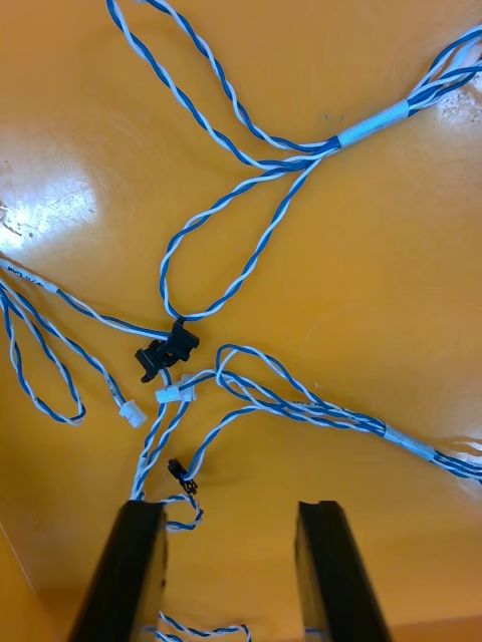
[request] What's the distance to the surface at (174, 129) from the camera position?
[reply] Approx. 115 mm
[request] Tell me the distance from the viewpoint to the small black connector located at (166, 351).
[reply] Approx. 128 mm
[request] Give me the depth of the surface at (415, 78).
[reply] Approx. 108 mm
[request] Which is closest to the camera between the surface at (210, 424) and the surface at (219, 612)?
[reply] The surface at (210, 424)
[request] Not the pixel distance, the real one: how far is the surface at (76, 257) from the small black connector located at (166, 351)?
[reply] Approx. 42 mm
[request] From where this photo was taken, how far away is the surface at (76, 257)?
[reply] Approx. 127 mm
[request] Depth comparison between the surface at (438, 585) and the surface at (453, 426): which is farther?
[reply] The surface at (438, 585)
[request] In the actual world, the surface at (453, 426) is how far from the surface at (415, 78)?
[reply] Approx. 113 mm
